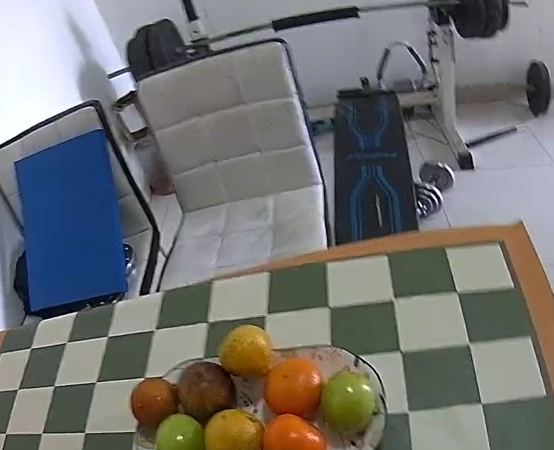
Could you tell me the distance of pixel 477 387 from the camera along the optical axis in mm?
435

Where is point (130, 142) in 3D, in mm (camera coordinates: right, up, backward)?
(-685, 419, -2102)

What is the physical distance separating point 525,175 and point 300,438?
69.60 inches

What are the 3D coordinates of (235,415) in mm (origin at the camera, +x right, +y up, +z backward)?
(-41, -182, -416)

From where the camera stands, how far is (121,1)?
2007mm

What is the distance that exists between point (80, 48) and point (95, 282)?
4.126ft

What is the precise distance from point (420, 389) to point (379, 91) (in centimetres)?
182.0

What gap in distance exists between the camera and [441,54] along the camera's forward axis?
1872 mm

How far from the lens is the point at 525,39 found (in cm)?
202.8

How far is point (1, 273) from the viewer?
118.0 cm

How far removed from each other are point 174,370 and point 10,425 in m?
0.300

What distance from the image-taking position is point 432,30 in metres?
1.815

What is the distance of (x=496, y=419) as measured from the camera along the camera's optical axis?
40.4cm

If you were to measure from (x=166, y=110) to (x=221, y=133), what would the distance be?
0.515ft

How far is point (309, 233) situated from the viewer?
1131mm

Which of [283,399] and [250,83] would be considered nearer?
[283,399]

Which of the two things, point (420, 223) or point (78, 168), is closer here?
point (78, 168)

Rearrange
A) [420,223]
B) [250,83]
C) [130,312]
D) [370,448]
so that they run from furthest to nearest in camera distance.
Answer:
[420,223] > [250,83] > [130,312] > [370,448]

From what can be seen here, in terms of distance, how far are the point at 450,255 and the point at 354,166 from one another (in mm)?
1191

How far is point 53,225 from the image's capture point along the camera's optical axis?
3.752 ft

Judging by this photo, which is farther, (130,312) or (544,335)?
(130,312)

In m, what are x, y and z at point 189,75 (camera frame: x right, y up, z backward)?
(-0.220, 0.387, -1.116)

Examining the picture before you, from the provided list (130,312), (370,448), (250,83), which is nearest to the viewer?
(370,448)
